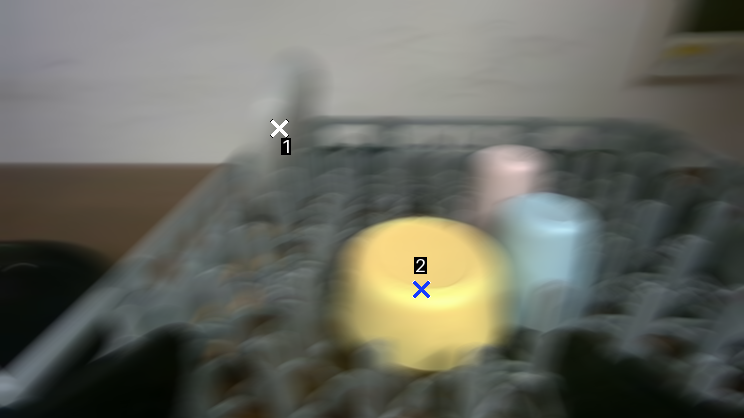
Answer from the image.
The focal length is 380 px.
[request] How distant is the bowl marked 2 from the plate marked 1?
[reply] Approximately 20.4 centimetres.
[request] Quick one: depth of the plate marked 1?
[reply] Approximately 34.1 centimetres.
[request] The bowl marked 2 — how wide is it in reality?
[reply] Approximately 10.2 centimetres.
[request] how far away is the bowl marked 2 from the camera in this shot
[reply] Approximately 21.8 centimetres.
